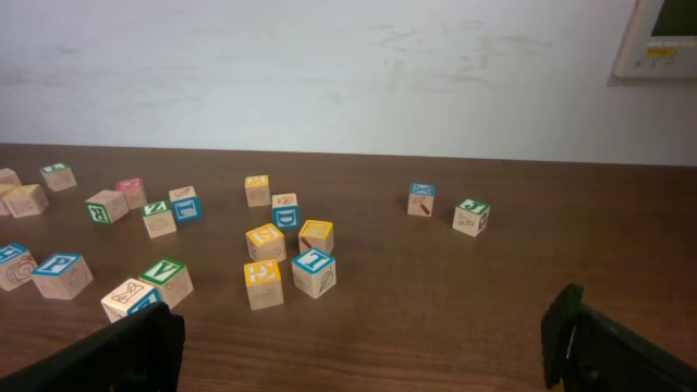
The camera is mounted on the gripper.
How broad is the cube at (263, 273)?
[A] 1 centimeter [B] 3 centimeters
[B] 3 centimeters
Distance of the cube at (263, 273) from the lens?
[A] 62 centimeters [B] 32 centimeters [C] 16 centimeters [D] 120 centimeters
[B] 32 centimeters
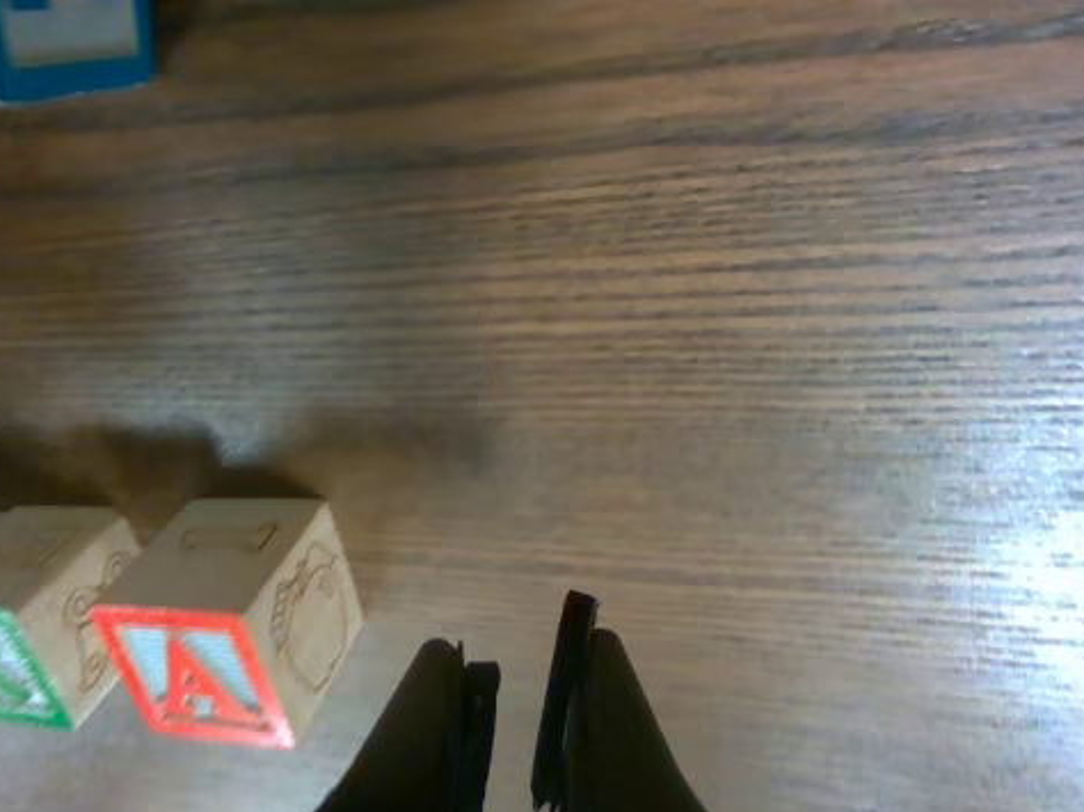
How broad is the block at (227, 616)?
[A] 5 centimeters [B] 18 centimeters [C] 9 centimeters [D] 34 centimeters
[A] 5 centimeters
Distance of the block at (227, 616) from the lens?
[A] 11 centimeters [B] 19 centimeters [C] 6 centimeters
[A] 11 centimeters
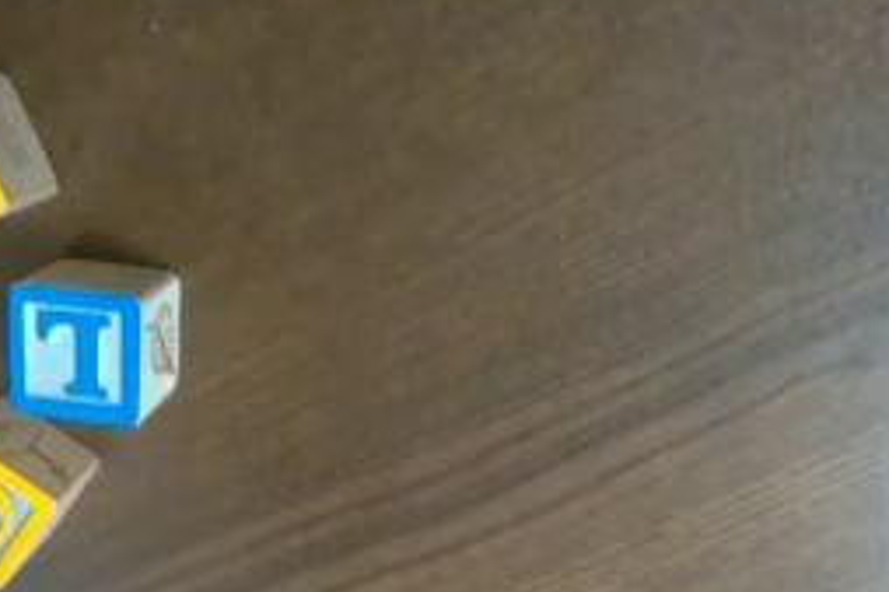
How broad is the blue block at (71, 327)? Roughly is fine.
3 centimeters
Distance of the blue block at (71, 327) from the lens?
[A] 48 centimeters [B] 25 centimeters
[B] 25 centimeters
